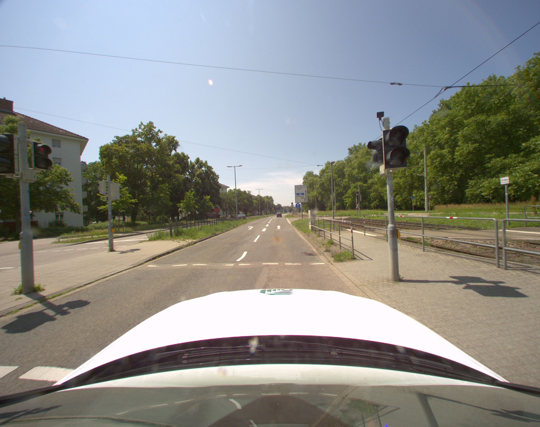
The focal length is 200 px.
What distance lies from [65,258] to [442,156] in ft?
160

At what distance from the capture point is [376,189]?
64934mm

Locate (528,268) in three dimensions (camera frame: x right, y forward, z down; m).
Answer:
(4.62, 3.66, 1.00)

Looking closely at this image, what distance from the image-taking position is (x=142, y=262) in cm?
649

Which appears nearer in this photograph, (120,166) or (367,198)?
(120,166)

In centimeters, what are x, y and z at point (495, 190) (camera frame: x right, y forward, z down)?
(3151, 2868, -308)

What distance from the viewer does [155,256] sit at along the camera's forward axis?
715 cm

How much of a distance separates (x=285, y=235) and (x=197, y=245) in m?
5.84

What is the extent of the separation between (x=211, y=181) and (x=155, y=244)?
50.2 meters

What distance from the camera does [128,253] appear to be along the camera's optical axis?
24.8 ft

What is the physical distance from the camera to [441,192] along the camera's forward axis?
36.8m

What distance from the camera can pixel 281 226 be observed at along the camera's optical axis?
21603mm

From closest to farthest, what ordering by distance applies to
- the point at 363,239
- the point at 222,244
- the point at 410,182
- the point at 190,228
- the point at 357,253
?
1. the point at 357,253
2. the point at 363,239
3. the point at 222,244
4. the point at 190,228
5. the point at 410,182

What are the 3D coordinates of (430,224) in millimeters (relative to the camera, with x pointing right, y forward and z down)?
(11065, 14300, 857)

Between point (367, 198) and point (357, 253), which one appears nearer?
point (357, 253)

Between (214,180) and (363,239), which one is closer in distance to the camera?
(363,239)

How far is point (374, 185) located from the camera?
69.3 m

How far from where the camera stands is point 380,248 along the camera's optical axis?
6832 millimetres

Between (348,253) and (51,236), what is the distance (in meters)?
26.2

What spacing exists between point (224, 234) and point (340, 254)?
10.2m

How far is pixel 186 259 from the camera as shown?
6.97 m

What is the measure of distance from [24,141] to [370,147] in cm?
710

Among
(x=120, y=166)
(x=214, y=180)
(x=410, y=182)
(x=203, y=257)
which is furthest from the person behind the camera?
(x=214, y=180)
